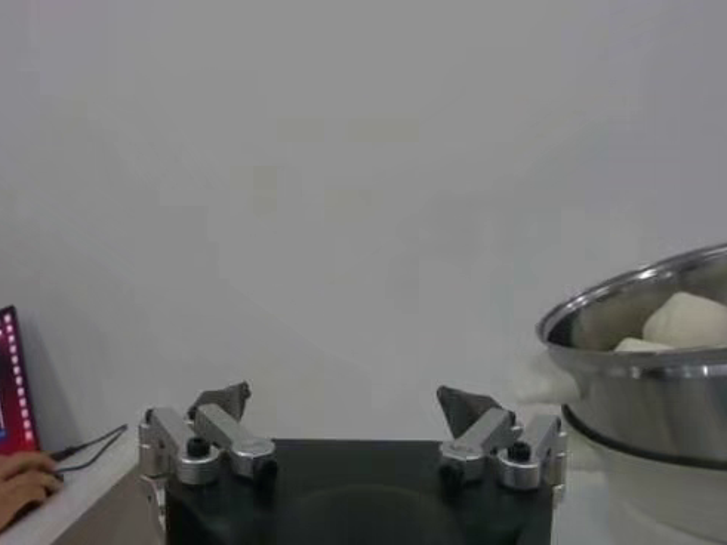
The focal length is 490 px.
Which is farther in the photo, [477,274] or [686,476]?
[477,274]

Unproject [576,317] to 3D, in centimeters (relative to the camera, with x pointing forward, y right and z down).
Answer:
(48.6, 20.5, 4.4)

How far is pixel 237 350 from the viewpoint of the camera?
0.721 metres

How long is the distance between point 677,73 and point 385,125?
394mm

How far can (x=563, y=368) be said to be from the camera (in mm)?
386

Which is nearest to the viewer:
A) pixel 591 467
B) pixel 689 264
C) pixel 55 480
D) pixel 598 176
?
pixel 591 467

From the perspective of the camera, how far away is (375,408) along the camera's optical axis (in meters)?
0.719

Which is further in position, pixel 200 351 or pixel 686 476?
pixel 200 351

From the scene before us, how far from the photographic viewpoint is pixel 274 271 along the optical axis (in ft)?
2.332

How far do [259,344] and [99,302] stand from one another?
26.3 centimetres

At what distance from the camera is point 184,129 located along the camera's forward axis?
0.702 m

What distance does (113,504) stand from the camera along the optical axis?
689 millimetres

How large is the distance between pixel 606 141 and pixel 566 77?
102 millimetres

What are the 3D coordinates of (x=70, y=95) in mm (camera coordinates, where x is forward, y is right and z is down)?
(707, -448, -270)

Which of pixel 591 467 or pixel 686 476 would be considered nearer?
pixel 686 476

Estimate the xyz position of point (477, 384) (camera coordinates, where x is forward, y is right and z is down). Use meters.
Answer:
(0.713, 0.162, 0.160)

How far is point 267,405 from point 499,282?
1.263ft

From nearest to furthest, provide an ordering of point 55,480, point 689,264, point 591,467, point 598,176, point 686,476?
point 686,476 < point 591,467 < point 689,264 < point 55,480 < point 598,176

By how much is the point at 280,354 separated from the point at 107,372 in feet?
0.925

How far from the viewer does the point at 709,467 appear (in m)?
0.302

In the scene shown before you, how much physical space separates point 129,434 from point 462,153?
0.636 metres

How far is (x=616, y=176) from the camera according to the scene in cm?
69.2

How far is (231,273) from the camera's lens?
714 millimetres
